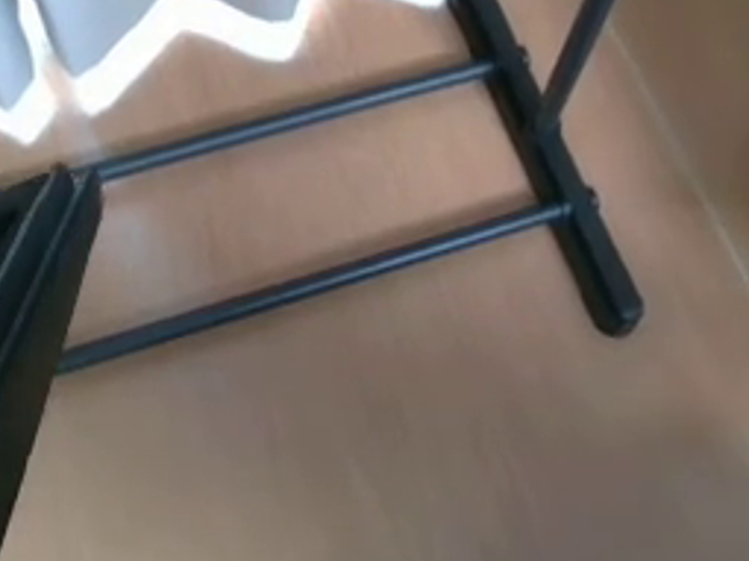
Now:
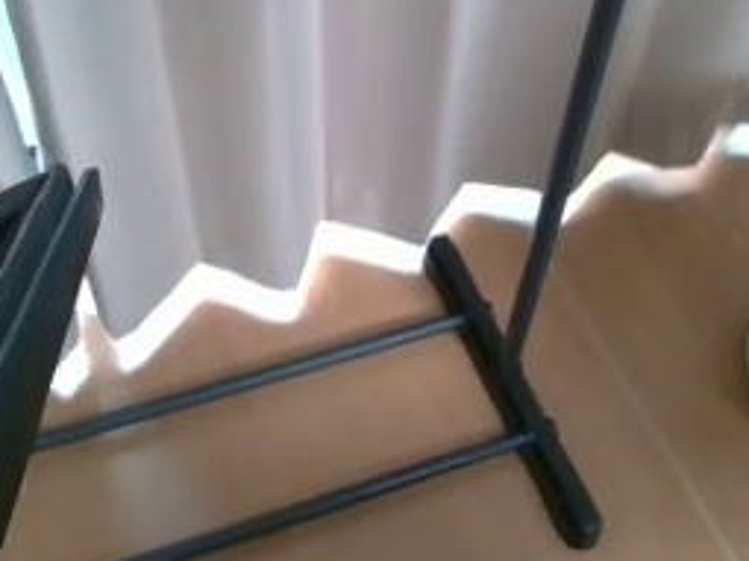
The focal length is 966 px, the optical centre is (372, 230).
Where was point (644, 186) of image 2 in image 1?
out of view
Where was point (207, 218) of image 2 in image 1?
out of view
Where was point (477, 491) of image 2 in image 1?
[501, 268]
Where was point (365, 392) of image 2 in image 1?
[374, 150]
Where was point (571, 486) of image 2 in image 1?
[609, 266]
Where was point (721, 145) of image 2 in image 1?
out of view
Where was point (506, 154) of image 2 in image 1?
out of view
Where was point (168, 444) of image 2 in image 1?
[143, 207]
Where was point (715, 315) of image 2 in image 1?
out of view
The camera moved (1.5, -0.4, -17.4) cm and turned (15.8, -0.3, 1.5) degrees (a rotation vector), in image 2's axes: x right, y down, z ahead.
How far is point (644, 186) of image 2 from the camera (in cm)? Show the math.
Same point in image 1: out of view, so can't triangulate
Depth ≈ 130.7 cm
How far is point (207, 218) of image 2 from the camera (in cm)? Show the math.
Same point in image 1: out of view, so can't triangulate
Depth ≈ 106.1 cm
